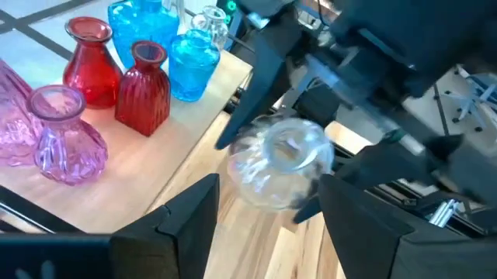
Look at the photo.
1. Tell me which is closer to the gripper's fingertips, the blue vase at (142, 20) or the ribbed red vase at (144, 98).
ribbed red vase
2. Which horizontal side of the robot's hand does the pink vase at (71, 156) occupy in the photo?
left
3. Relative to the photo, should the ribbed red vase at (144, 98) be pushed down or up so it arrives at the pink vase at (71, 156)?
down
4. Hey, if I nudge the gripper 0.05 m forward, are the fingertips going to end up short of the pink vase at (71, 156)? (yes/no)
yes
